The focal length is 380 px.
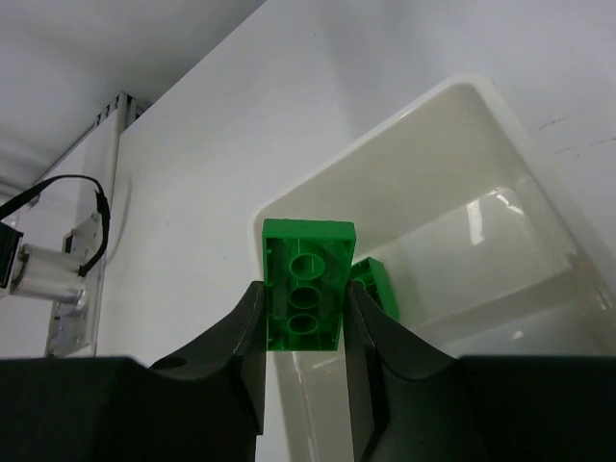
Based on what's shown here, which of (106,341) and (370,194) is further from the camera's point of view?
(106,341)

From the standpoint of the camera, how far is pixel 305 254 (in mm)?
128

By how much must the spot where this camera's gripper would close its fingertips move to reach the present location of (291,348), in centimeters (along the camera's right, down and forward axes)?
(-0.6, 2.2, -0.4)

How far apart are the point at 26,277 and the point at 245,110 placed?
0.337 metres

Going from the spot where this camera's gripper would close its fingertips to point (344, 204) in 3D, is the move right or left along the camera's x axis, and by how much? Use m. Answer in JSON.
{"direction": "right", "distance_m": 0.020}

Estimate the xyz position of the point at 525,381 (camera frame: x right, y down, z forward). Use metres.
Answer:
(0.018, 0.013, 0.033)

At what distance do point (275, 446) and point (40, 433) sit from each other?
0.052 meters

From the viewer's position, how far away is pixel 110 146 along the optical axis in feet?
1.986

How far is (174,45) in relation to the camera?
0.602 metres

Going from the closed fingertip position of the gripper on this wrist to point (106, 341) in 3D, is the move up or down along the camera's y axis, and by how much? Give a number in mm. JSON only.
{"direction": "down", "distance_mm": 107}

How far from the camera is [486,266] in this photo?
0.220 metres

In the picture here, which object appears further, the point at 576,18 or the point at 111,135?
the point at 111,135

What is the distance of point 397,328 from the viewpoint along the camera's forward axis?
0.093m

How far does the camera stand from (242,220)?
370 mm

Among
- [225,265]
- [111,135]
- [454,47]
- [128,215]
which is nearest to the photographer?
[454,47]

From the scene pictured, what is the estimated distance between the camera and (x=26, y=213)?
75.8cm

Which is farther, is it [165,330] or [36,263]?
[36,263]

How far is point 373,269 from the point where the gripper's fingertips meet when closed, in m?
0.096

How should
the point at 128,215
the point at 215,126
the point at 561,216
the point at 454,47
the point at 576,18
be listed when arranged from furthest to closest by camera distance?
the point at 128,215 → the point at 215,126 → the point at 454,47 → the point at 576,18 → the point at 561,216

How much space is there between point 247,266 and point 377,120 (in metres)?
0.169

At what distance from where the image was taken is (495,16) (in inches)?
10.59

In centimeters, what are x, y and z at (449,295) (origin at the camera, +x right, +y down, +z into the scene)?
(8.1, 3.6, 22.7)

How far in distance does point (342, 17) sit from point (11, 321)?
2.363 feet

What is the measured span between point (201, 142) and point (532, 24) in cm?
35.3

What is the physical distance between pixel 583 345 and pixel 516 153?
0.350 ft

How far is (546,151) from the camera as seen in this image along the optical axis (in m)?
0.222

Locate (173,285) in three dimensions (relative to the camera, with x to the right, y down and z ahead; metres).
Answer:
(-0.152, 0.053, 0.406)
